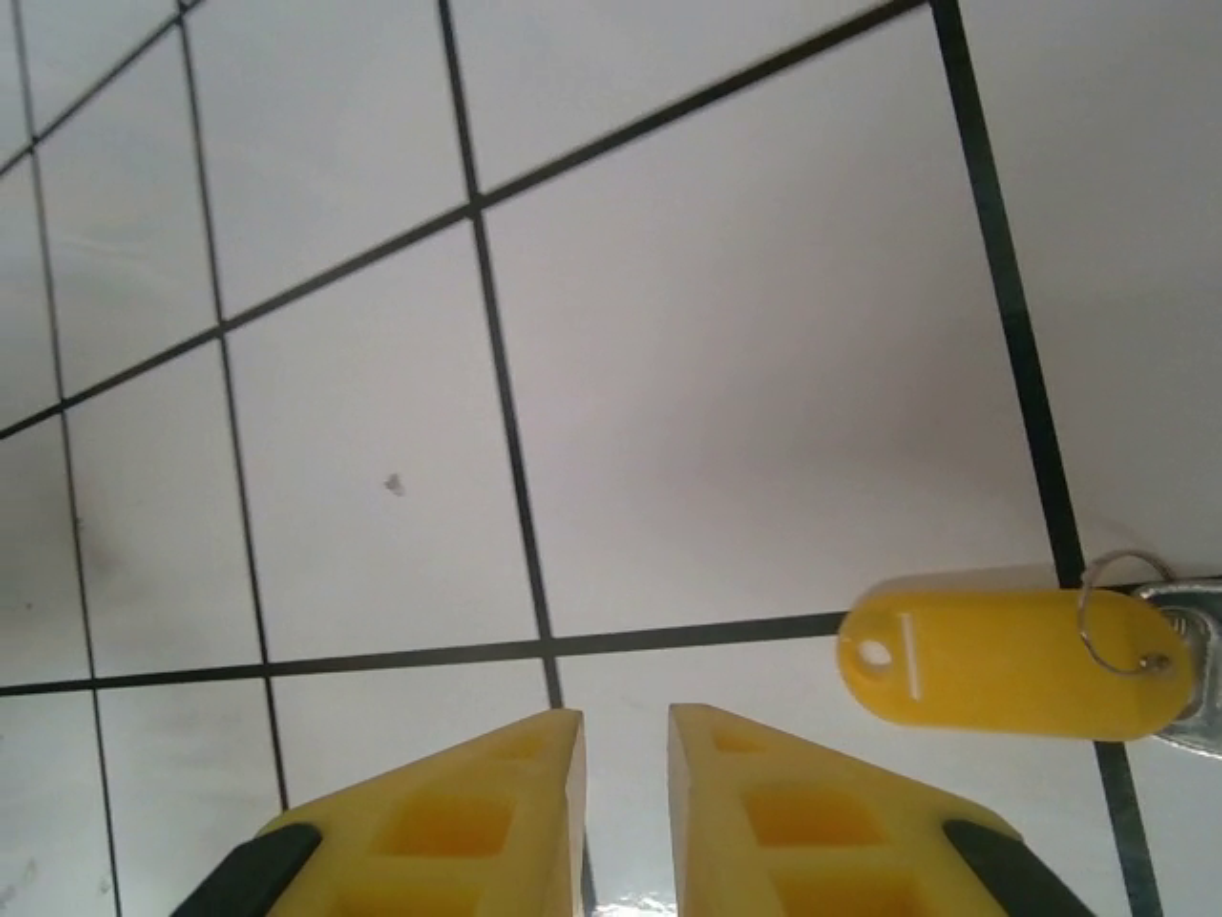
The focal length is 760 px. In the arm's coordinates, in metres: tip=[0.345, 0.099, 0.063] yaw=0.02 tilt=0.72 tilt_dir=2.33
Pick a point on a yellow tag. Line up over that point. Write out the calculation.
Yellow tag: pixel (993, 663)
Spot straight below the gripper: (771, 663)
Error right in the image ≈ 0.037 m
Error up in the image ≈ 0.004 m
Image right, in the arm's axes = (cos(yaw), sin(yaw)) = (cos(0.02), sin(0.02)) = (1.000, 0.020)
Image up, in the arm's axes = (-sin(yaw), cos(yaw)) = (-0.020, 1.000)
Move = error right × image right + error up × image up = 0.037 × (1.000, 0.020) + 0.004 × (-0.020, 1.000) = (0.037, 0.005) m
Target = tip + move = (0.345, 0.099) + (0.037, 0.005) = (0.382, 0.104) m
Distance to move = √(0.037² + 0.005²) = 0.037 m
Lined up already (within 0.02 m)? 0.037 ≥ 0.02, so no
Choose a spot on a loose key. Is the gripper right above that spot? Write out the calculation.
Loose key: pixel (1200, 608)
Spot straight below the gripper: (771, 663)
Error right in the image ≈ 0.063 m
Error up in the image ≈ 0.014 m
Image right, in the arm's axes = (cos(yaw), sin(yaw)) = (cos(0.02), sin(0.02)) = (1.000, 0.020)
Image up, in the arm's axes = (-sin(yaw), cos(yaw)) = (-0.020, 1.000)
Move = error right × image right + error up × image up = 0.063 × (1.000, 0.020) + 0.014 × (-0.020, 1.000) = (0.063, 0.015) m
Target = tip + move = (0.345, 0.099) + (0.063, 0.015) = (0.408, 0.114) m
Distance to move = √(0.063² + 0.015²) = 0.065 m
Lined up (within 0.02 m)? 0.065 ≥ 0.02, so no
